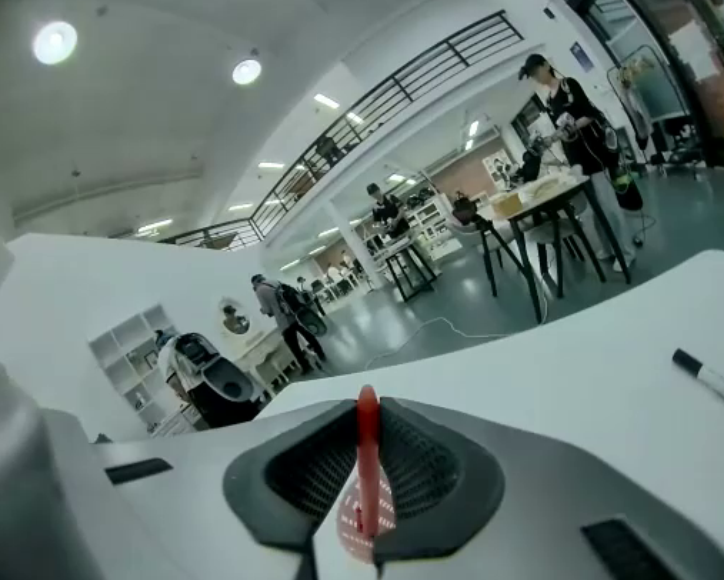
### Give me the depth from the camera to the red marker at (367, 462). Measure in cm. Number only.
10

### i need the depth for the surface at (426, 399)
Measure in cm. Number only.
34

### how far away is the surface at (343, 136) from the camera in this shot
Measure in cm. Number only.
410

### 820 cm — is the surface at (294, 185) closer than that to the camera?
yes

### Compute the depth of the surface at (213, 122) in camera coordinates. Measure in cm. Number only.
360

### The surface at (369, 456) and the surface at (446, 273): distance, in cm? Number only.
345

